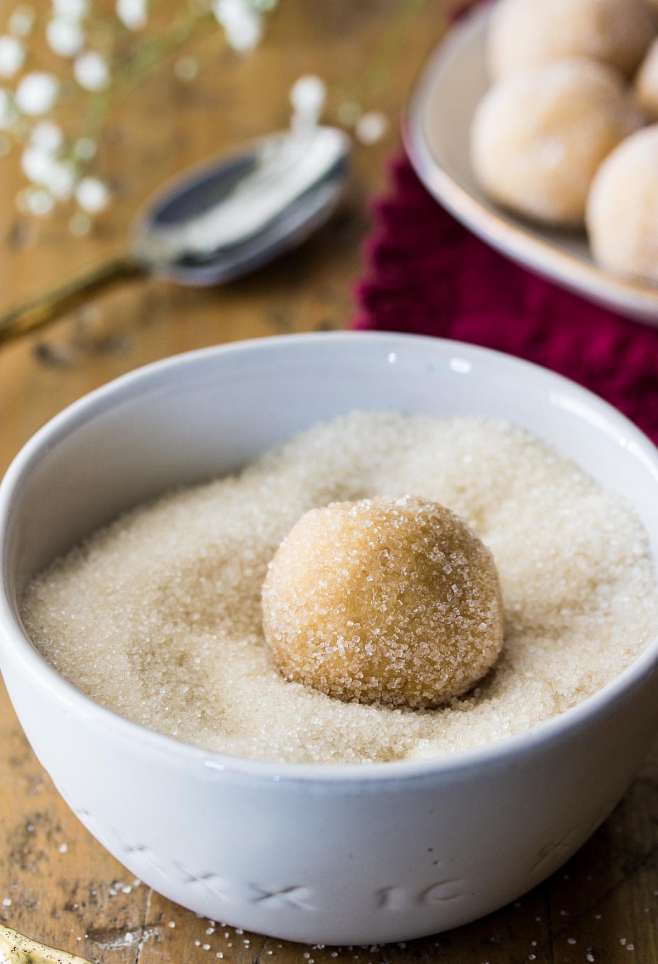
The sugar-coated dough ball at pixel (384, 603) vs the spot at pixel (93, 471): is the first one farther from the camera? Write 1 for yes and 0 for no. 0
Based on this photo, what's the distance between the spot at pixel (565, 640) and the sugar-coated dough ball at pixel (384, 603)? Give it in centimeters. Around 3.0 centimeters, point to point.
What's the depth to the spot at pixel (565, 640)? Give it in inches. Around 10.0 inches.
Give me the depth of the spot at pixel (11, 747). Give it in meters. I'd estimate 0.284 meters.
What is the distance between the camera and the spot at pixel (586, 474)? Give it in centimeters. Estimated at 28.5 centimeters.
